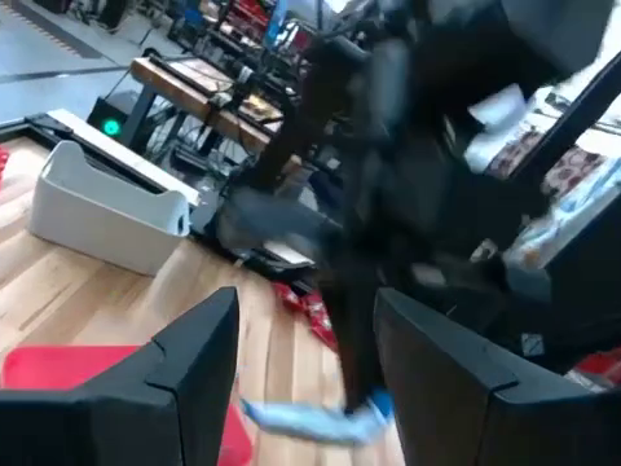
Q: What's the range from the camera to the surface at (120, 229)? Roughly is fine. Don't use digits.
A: fifty-one centimetres
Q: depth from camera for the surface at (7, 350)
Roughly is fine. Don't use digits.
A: thirty-six centimetres
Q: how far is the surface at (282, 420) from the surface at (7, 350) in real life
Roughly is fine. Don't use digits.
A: thirty centimetres
